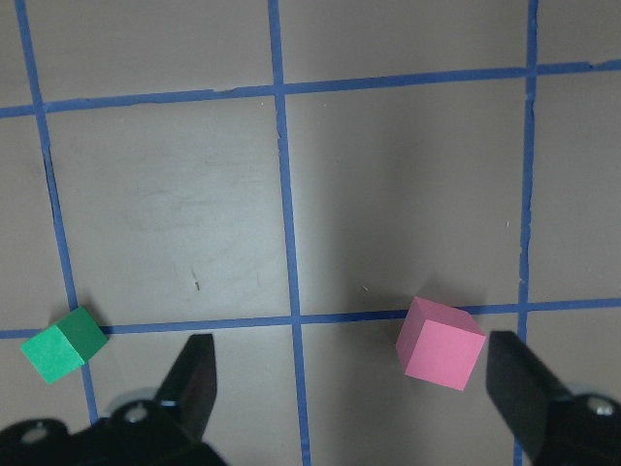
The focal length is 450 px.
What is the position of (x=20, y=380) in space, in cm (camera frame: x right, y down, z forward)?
(-33.1, 16.6, 50.3)

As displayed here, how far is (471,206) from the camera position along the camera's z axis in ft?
1.482

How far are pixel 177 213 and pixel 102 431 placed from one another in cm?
38.3

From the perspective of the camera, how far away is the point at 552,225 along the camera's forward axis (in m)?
0.454

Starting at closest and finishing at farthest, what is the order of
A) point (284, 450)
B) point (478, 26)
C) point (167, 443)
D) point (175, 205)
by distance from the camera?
point (167, 443) < point (478, 26) < point (175, 205) < point (284, 450)

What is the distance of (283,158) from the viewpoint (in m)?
0.446

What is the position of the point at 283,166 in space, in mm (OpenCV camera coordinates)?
(-34, -64, 448)

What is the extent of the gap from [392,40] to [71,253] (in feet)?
1.266

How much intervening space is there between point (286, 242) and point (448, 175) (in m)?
0.174

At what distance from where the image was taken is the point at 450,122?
43.5 centimetres

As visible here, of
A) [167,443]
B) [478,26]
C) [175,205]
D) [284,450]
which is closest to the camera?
[167,443]

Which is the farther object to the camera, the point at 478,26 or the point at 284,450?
the point at 284,450

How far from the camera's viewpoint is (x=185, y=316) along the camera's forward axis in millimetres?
483

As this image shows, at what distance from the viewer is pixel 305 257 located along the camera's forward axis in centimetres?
46.7

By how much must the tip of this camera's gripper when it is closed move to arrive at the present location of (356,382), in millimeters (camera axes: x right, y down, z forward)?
(30, 125, 335)

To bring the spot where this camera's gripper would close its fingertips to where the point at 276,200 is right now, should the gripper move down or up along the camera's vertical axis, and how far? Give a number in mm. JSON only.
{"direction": "up", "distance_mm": 70}

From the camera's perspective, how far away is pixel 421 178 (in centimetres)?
44.7

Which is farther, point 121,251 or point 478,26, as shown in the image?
point 121,251

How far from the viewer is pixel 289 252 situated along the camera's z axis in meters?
0.466

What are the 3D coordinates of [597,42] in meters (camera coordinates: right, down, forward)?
(0.258, -0.175, 0.417)

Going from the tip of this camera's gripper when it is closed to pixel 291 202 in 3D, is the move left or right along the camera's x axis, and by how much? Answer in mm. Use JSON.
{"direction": "left", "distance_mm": 38}

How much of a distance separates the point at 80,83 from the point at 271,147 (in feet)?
0.633

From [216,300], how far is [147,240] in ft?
0.308

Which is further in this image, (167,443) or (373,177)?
(373,177)

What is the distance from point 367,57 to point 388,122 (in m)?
0.063

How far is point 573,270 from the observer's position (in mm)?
462

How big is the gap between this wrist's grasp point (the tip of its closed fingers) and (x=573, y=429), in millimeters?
79
